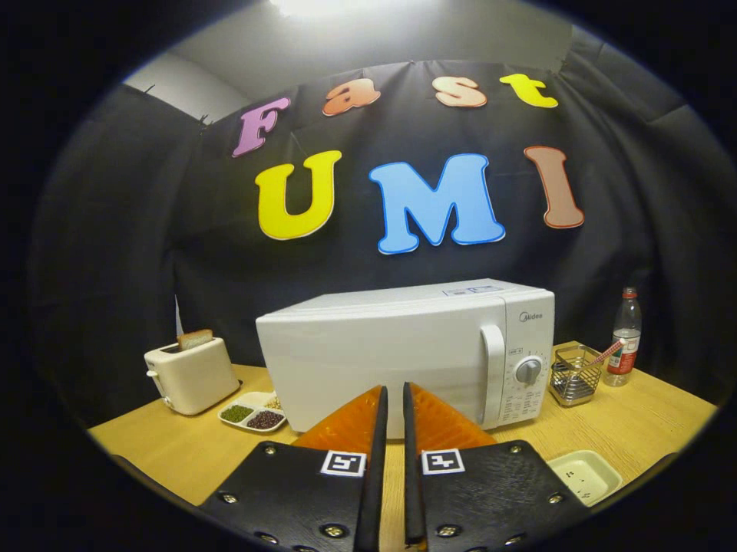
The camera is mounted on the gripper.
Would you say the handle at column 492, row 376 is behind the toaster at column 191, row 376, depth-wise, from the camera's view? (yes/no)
No
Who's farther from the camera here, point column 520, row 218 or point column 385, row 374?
Point column 520, row 218
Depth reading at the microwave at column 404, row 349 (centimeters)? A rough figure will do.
28cm
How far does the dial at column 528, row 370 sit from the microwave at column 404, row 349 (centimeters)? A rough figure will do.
17cm
